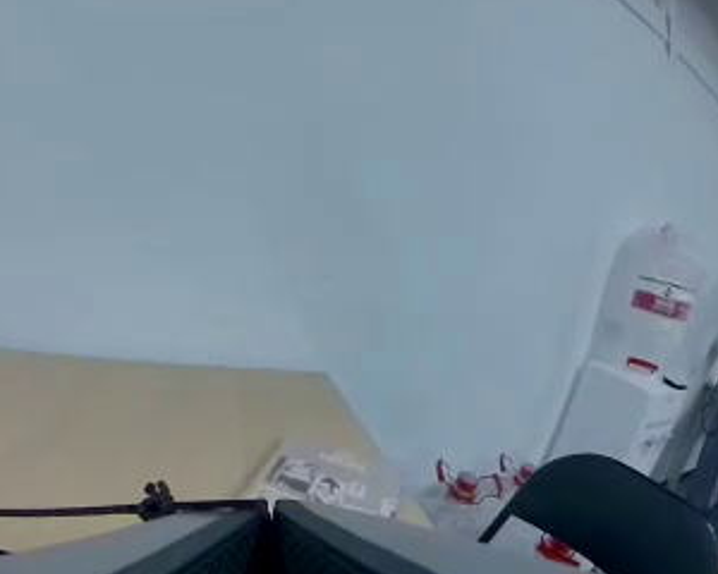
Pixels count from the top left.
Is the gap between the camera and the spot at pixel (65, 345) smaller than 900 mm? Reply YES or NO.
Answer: YES.
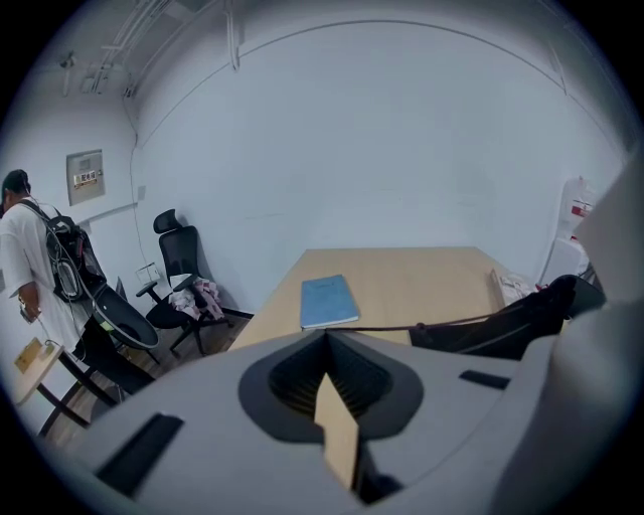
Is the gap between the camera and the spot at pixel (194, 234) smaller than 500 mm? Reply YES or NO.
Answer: NO.
